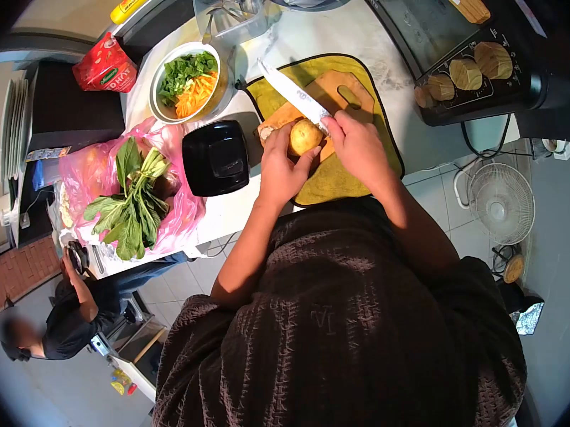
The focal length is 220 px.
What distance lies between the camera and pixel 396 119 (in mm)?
369

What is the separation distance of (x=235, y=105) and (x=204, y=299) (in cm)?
38.6

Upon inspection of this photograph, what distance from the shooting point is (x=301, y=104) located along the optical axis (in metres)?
0.313

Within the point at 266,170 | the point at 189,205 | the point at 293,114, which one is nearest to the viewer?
the point at 266,170

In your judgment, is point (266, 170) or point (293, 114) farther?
point (293, 114)

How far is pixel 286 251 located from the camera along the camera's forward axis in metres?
0.331

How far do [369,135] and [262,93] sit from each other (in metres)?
0.240

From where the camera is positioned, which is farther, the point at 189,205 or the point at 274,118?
the point at 189,205

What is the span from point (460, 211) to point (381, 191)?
131.2cm

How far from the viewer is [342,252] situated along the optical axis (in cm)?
28.5

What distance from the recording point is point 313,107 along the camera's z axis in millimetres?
312

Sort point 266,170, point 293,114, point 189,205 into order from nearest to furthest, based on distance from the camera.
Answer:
point 266,170 → point 293,114 → point 189,205

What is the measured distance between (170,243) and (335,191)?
403 mm

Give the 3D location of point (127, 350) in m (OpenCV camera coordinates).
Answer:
(-1.792, 1.527, 1.611)

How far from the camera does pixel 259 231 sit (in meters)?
0.359

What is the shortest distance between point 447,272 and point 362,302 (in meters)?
0.160

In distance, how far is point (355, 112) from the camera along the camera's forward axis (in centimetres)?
37.3

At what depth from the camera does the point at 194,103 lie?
1.234 ft

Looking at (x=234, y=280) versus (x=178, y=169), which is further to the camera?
(x=178, y=169)

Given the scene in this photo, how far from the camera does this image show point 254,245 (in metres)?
0.359

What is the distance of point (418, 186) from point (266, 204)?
4.616 feet

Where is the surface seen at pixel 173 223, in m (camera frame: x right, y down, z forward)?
(-0.238, 0.020, 0.423)

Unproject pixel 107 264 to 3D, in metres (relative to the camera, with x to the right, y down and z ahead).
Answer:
(-0.755, 0.208, 0.683)
